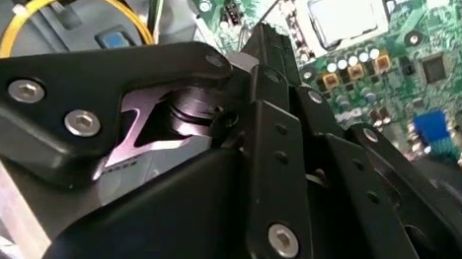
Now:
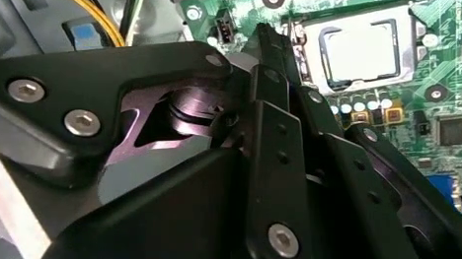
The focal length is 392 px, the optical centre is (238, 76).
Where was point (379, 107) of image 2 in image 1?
[369, 59]
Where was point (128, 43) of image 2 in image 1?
[155, 39]
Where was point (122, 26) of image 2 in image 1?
[149, 24]
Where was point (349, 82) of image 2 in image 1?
[340, 41]
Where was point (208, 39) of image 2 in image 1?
[220, 25]
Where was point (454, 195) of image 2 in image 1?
[449, 127]
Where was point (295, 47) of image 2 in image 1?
[291, 19]
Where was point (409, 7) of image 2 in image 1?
out of view
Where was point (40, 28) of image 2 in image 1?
[77, 43]
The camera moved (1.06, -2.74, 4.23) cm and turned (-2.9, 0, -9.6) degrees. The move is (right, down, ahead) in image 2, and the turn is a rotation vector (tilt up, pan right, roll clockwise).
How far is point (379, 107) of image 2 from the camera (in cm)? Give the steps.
In image 1: (369, 59)
Lens distortion: small
With the camera's turn undone = (369, 59) rotated by (2.9, 0, 9.6) degrees = (372, 61)
Shift in y = 61 - 107 = -46 px
Pixels from centre = 61 - 76 = -15 px
Depth = (focal length · move down - pixels from centre · move ahead) / shift = (392 · (-2.74) - (-15) · 4.23) / (-46) = (-1074.08 - (-63.45)) / (-46) = -1010.63 / (-46) = 22.0 cm
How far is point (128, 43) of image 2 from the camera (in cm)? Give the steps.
In image 1: (155, 39)
Lens distortion: small
With the camera's turn undone = (155, 39) rotated by (2.9, 0, 9.6) degrees = (163, 6)
Shift in y = 6 - 43 = -37 px
Pixels from centre = 6 - 76 = -70 px
Depth = (focal length · move down - pixels from centre · move ahead) / shift = (392 · (-2.74) - (-70) · 4.23) / (-37) = (-1074.08 - (-296.1)) / (-37) = -777.98 / (-37) = 21.0 cm
